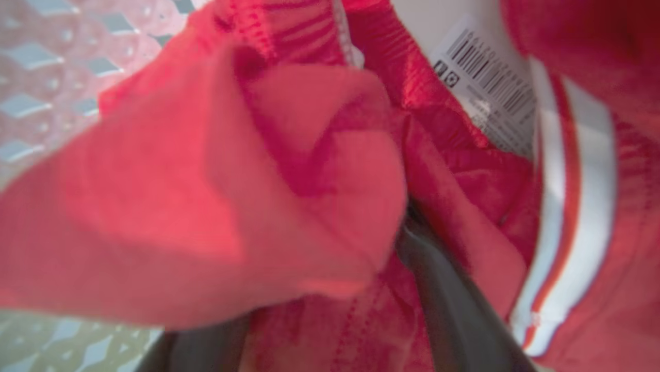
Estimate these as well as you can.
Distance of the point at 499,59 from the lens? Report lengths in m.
about 0.102 metres
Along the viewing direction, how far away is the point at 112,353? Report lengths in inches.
about 7.8 inches
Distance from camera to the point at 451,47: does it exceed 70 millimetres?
yes
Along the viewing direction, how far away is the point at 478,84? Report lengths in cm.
about 10.6 centimetres
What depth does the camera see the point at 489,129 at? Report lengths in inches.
about 4.4 inches
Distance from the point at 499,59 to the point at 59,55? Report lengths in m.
about 0.208 metres
